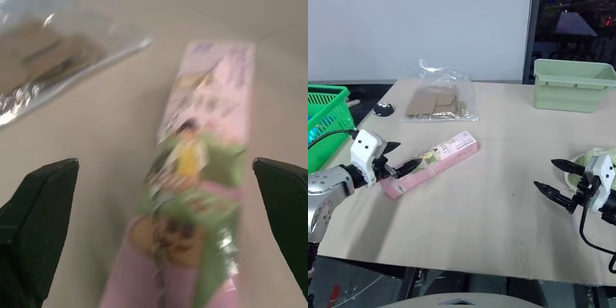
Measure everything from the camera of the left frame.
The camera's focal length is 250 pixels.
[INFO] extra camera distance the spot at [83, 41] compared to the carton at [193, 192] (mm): 196
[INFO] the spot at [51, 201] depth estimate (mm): 71
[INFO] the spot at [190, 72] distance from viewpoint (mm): 192
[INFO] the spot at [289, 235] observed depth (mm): 80
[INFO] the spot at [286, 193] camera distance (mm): 80
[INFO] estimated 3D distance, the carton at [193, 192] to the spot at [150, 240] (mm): 31
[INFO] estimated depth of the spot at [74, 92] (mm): 277
